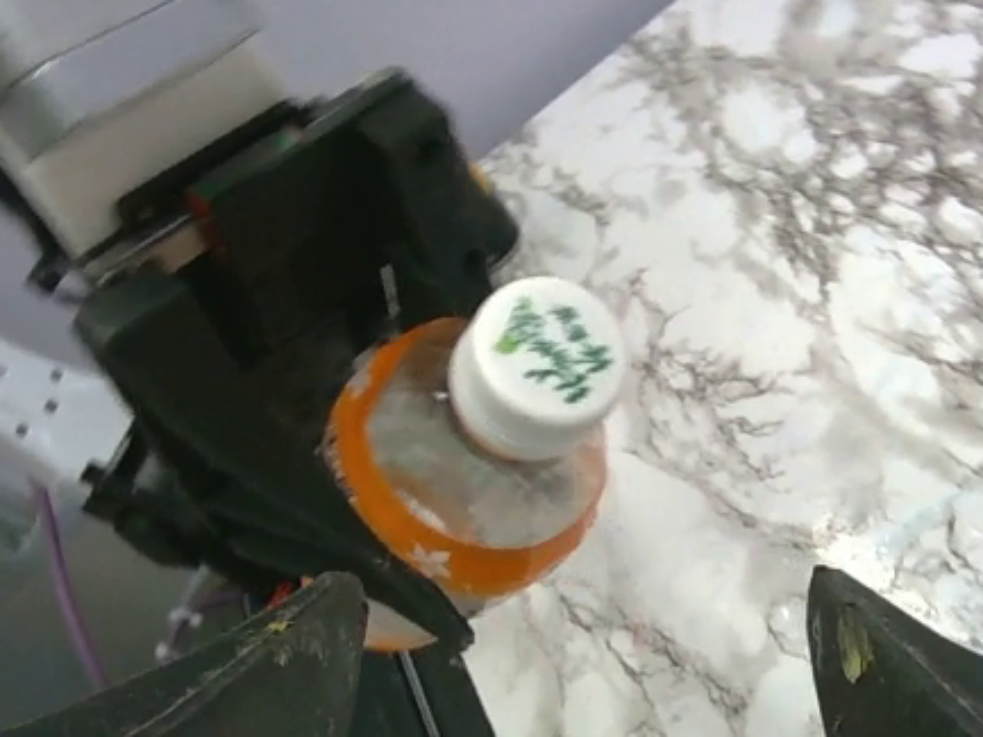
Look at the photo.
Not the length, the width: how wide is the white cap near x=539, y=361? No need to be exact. I'd say 0.03 m.
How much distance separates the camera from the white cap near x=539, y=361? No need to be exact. I'd say 0.16 m.
